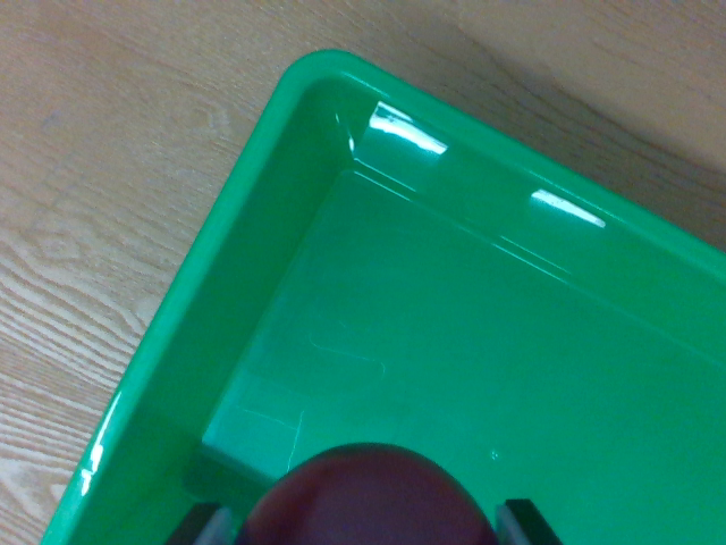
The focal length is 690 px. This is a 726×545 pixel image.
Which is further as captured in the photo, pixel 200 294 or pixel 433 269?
pixel 433 269

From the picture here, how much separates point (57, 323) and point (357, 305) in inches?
7.36

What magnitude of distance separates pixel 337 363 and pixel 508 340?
0.108m

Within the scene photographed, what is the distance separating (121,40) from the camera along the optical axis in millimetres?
423

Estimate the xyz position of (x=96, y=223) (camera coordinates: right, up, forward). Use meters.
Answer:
(-0.167, 0.035, 0.430)

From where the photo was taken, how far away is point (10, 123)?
0.426 metres

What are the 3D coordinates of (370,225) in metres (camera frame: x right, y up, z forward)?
(0.001, 0.034, 0.427)

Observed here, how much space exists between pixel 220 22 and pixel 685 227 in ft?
1.019

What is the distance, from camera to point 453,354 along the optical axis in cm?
43.2

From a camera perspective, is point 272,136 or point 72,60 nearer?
point 272,136

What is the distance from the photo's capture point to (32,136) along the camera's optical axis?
1.399 feet

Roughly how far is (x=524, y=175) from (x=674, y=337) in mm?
191

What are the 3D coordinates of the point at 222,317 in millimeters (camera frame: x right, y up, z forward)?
(-75, -19, 357)

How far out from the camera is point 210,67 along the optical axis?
42.4 centimetres

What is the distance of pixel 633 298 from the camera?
16.02 inches

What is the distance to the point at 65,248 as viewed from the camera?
0.431 meters

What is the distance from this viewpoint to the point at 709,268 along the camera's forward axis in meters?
0.302

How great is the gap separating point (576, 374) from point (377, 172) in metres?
0.176

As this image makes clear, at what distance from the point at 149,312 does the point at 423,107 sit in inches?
9.07

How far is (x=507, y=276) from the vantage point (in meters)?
0.429

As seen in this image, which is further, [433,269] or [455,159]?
[433,269]

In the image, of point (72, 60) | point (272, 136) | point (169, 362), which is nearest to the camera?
point (272, 136)

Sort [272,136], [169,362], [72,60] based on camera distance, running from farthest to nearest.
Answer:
1. [72,60]
2. [169,362]
3. [272,136]
